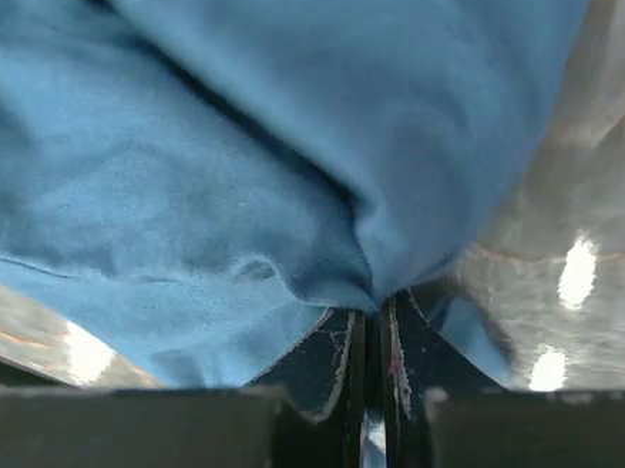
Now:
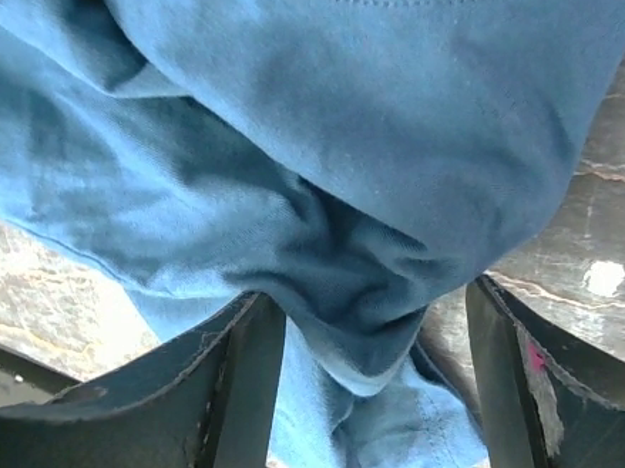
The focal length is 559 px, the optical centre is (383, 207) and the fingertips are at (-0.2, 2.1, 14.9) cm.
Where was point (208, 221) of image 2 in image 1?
[166, 188]
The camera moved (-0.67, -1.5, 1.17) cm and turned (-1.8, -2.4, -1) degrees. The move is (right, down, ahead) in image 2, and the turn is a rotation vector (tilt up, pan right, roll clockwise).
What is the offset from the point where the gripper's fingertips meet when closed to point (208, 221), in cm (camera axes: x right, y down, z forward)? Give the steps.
In image 1: (166, 188)
Lens distortion: small
Without the rotation = (166, 188) rotated by (1.8, 2.4, 1) degrees = (193, 167)
Parallax in y = 167 - 221 = -54 px
Pixels from centre = 167 - 207 = -40 px
Depth = (focal length * move down - pixels from centre * move ahead) / parallax = (559 * (-1.5) - (-40) * 1.17) / (-54) = (-838.5 - (-46.8)) / (-54) = -791.7 / (-54) = 14.7 cm
Right of the camera = (x - centre x) * depth / focal length = (208 - 383) * 14.7 / 559 = -4.6 cm
Down from the camera = (y - centre y) * depth / focal length = (221 - 207) * 14.7 / 559 = 0.4 cm
From the fingertips = (right, down, depth) - fingertips = (-4.6, 0.4, 14.7) - (-0.2, 2.1, 14.9) = (-4.4, -1.7, -0.2) cm
Would closing now pinch that exact spot? maybe
